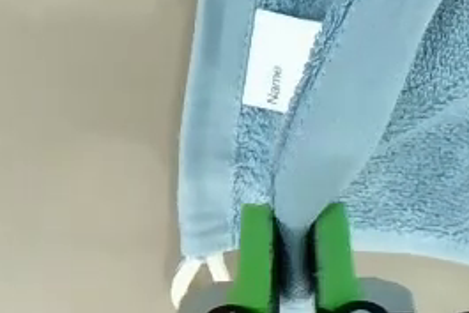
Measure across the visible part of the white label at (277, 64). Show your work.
True size ≈ 3.0 cm
Edges: (268, 108), (288, 17)
Size in the image = √((288 − 268)² + (108 − 17)²) = 93 px
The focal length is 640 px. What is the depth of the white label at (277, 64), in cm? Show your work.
Depth = focal length × true size ÷ size in the image = 640 × 3.0 ÷ 93 = 20.6 cm
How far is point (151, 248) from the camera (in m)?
0.222
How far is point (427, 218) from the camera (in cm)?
22.6
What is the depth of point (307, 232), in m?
0.143
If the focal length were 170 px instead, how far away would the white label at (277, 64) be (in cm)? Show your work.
Depth = focal length × true size ÷ size in the image = 170 × 3.0 ÷ 93 = 5.5 cm
